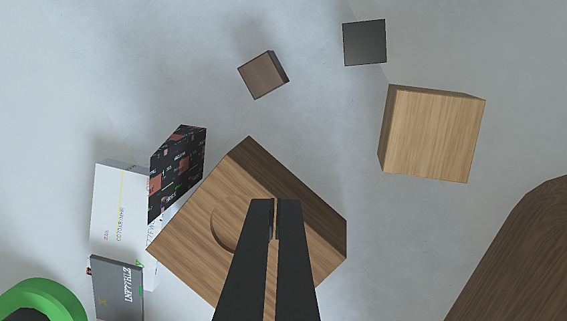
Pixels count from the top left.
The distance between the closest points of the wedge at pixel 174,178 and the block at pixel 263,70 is 53 mm.
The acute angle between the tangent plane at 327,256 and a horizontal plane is 0°.
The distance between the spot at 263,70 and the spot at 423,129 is 120 mm.
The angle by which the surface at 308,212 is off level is 90°.
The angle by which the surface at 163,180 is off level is 90°.
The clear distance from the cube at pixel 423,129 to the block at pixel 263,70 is 76 mm.
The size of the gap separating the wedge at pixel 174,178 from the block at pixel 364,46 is 123 mm.
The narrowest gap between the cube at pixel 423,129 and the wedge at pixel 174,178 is 140 mm.
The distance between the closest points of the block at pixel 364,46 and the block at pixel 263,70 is 44 mm.
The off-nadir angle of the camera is 16°.
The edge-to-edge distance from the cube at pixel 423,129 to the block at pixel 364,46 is 17 mm.
